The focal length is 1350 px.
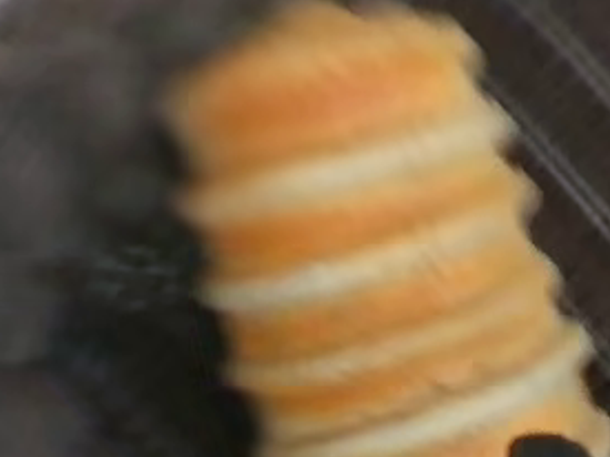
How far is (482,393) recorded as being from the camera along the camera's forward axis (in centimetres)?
26.6

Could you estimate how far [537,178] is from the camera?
0.332m

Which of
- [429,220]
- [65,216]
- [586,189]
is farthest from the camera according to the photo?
[586,189]

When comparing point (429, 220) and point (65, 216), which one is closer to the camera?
point (429, 220)

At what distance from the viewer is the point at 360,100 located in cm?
26.9

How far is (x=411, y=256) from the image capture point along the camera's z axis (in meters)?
0.265

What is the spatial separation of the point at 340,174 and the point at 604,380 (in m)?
0.103

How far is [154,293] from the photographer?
314 mm

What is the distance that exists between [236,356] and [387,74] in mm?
65

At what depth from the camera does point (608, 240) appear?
0.332 m

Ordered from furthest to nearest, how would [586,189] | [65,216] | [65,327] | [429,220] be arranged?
[586,189] > [65,327] > [65,216] > [429,220]

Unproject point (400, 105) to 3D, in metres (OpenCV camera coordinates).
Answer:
(0.019, -0.025, 0.271)

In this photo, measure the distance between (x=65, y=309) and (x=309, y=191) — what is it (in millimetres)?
75

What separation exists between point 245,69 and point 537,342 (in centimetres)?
8.0

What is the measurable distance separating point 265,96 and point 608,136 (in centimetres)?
10.6

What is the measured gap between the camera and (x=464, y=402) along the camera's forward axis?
26.6 cm

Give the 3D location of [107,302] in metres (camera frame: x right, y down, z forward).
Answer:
(-0.045, 0.017, 0.313)

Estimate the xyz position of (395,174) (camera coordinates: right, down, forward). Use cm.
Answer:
(1.8, -1.1, 26.8)

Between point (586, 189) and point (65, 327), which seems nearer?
point (65, 327)

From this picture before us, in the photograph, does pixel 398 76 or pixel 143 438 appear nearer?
pixel 398 76

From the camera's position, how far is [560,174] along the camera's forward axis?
1.090 feet

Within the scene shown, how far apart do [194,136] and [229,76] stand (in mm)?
14

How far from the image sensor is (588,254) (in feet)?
1.087
